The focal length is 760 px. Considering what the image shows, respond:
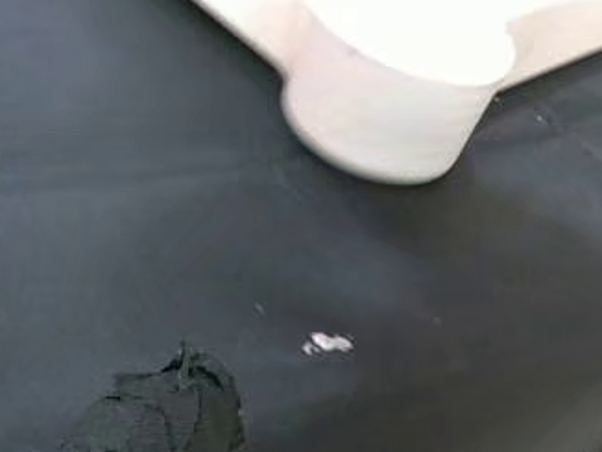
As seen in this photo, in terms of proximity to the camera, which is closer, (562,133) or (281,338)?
(281,338)

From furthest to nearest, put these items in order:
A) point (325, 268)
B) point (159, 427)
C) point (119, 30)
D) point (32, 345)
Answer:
point (119, 30) > point (325, 268) > point (32, 345) > point (159, 427)

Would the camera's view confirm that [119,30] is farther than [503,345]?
Yes

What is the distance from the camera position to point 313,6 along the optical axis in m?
0.249

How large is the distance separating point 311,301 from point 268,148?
0.065 metres

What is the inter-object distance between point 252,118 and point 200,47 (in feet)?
0.133

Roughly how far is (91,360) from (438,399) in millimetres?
95

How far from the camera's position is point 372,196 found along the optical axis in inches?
10.06

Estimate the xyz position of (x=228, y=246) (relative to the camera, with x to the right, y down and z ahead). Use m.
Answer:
(-0.020, 0.006, 0.222)

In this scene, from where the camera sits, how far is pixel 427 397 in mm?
211

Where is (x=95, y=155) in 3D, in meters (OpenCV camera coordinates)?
(-0.059, -0.020, 0.235)

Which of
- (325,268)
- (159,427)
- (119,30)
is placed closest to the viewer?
(159,427)

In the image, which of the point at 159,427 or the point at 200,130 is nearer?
the point at 159,427

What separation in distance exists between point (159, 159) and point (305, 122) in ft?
0.168

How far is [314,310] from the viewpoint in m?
0.213

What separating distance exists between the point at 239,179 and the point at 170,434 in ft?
0.549

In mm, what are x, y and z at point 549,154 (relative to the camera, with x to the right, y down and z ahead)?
(106, -31, 313)

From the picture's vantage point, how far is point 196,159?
0.245 metres

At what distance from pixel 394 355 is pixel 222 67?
129mm

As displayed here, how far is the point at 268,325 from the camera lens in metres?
0.204

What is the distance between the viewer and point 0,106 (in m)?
0.241

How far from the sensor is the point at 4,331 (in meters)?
0.184

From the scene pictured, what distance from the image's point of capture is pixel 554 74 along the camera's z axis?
1.220ft
